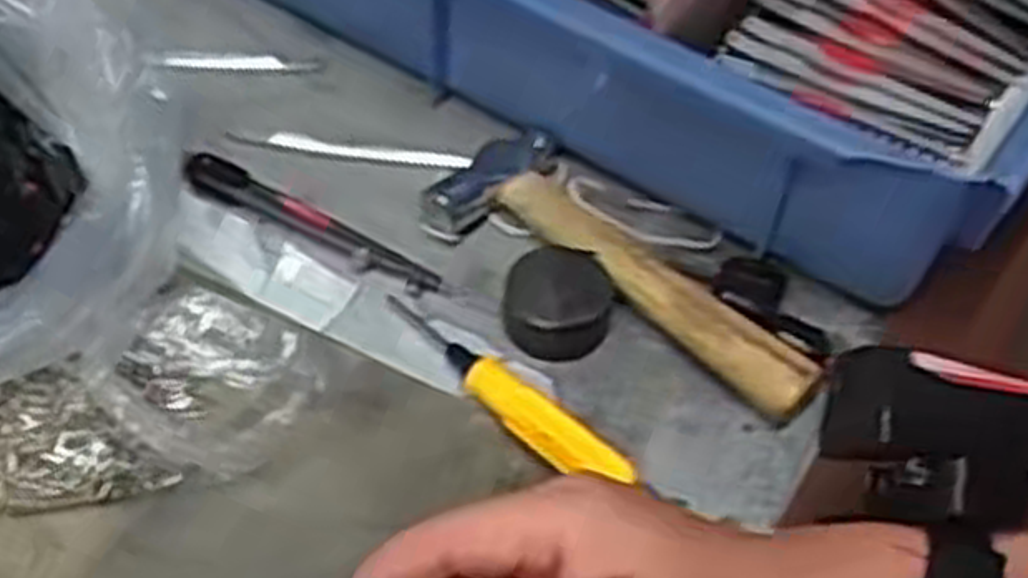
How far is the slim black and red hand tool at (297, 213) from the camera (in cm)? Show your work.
Edges: (184, 163), (441, 284)
Actual size parallel to the image plane ≈ 10.7 cm
Size in the image = √((441 - 184)² + (284 - 163)²) = 284 px
Focal length ≈ 1330 px
Depth = focal length × actual size / size in the image = 1330 × 10.7 / 284 = 50.1 cm
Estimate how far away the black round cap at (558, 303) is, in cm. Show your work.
Edges: (556, 245), (556, 363)
Actual size parallel to the image plane ≈ 4.2 cm
Size in the image = 363 - 245 = 118 px
Depth = focal length × actual size / size in the image = 1330 × 4.2 / 118 = 47.3 cm
